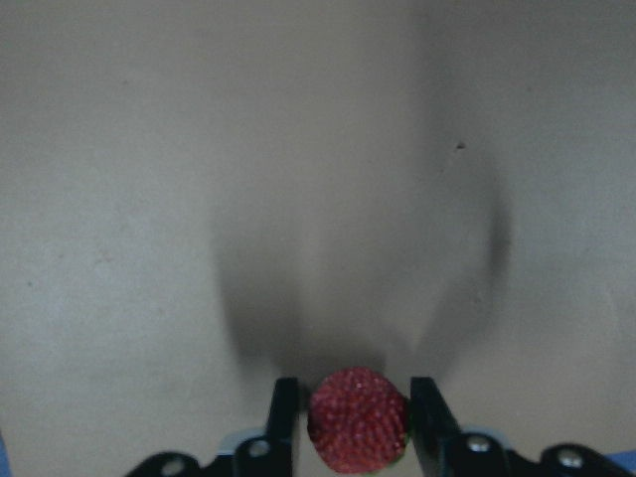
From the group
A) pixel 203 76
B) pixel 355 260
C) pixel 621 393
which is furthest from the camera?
pixel 621 393

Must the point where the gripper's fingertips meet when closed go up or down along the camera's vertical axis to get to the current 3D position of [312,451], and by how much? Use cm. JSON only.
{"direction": "down", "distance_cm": 1.9}

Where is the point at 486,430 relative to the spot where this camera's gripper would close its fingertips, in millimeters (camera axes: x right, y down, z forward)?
(51, 14, 13)

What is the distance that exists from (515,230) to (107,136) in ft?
0.424

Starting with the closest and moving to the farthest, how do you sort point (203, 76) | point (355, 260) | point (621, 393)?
1. point (203, 76)
2. point (355, 260)
3. point (621, 393)

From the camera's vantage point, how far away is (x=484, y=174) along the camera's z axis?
148 mm

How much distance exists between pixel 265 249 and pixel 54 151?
6.5 centimetres

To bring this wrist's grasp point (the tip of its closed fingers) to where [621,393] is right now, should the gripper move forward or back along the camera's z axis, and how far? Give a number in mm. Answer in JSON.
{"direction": "forward", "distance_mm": 19}

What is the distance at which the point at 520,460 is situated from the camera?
11.3cm

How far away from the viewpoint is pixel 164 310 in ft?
0.467

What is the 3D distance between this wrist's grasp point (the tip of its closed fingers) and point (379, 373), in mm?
14

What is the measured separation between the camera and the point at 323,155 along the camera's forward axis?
138 mm

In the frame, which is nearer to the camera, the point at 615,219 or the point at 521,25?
the point at 521,25

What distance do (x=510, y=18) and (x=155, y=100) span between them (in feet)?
0.347

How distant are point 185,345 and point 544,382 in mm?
131

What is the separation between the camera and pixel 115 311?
140mm

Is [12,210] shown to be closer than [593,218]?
Yes

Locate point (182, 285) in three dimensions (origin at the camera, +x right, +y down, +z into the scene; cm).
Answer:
(-4.2, 1.4, 14.1)

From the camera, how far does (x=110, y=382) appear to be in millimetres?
145

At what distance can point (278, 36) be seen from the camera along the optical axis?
0.128m

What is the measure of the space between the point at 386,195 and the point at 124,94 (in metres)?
0.080

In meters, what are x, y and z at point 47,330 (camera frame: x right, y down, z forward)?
(-0.082, 0.027, 0.138)

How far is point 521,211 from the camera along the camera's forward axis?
0.501ft

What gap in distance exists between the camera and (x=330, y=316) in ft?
0.498

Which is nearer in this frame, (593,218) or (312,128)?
(312,128)

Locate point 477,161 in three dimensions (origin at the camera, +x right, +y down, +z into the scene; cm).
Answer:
(5.0, -2.5, 14.6)
